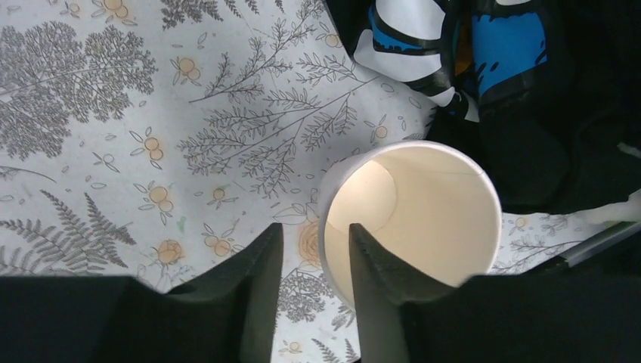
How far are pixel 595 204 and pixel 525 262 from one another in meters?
0.10

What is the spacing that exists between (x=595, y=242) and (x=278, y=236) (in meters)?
0.31

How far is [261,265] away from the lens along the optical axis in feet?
0.31

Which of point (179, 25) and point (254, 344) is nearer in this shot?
point (254, 344)

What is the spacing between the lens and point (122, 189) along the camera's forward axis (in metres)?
0.23

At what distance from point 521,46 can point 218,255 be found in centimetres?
24.1

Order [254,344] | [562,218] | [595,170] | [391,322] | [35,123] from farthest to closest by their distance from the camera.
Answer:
1. [562,218]
2. [35,123]
3. [595,170]
4. [254,344]
5. [391,322]

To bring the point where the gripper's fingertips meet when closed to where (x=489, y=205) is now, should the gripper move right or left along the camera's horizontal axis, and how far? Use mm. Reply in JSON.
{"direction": "right", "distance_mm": 82}

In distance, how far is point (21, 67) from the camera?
0.702ft

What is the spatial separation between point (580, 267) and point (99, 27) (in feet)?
1.41

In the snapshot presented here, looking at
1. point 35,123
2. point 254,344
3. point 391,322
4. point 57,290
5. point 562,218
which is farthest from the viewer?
point 562,218

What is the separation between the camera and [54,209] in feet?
0.75

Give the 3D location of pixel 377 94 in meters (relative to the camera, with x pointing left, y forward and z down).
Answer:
(-0.042, 0.248, -0.069)

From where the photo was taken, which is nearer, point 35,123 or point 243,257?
point 243,257

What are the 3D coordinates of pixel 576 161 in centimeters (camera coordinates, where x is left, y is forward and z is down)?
(-14.3, 18.0, -1.3)

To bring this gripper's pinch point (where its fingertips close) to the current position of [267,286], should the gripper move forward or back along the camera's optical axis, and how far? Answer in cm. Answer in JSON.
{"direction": "back", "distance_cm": 4.4}

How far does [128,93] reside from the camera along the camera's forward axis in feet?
0.74

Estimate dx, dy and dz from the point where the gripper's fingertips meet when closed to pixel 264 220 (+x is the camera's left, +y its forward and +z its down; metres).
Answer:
(0.042, 0.101, 0.008)

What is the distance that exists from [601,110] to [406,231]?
5.55 inches

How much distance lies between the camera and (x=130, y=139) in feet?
0.75

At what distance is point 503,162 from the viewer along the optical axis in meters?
0.19

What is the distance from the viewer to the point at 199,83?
23.0cm

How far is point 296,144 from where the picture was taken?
0.805 feet

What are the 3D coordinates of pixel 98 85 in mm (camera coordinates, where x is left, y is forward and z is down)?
(154, 222, -68)

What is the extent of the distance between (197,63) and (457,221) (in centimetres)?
20.0

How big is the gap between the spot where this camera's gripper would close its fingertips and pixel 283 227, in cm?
10.8

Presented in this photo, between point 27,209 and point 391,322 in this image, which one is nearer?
point 391,322
